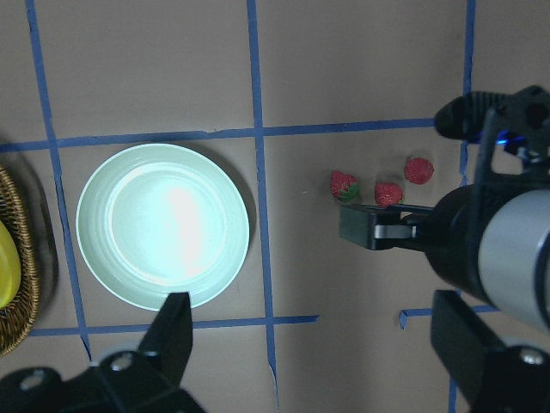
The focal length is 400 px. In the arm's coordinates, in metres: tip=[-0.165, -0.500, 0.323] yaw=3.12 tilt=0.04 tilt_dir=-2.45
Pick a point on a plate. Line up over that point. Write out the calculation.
Plate: at (163, 230)
Spot straight below the gripper: (289, 188)
Error right in the image ≈ -0.152 m
Error up in the image ≈ -0.046 m
Image right, in the arm's axes = (cos(yaw), sin(yaw)) = (cos(3.12), sin(3.12)) = (-1.000, 0.022)
Image up, in the arm's axes = (-sin(yaw), cos(yaw)) = (-0.022, -1.000)
Move = error right * image right + error up * image up = -0.152 * (-1.000, 0.022) + (-0.046) * (-0.022, -1.000) = (0.153, 0.043) m
Target = tip + move = (-0.165, -0.500) + (0.153, 0.043) = (-0.012, -0.457) m
Length of the move = sqrt(0.153^2 + 0.043^2) = 0.159 m
Lined up before the move (within 0.02 m)? 0.159 >= 0.02, so no
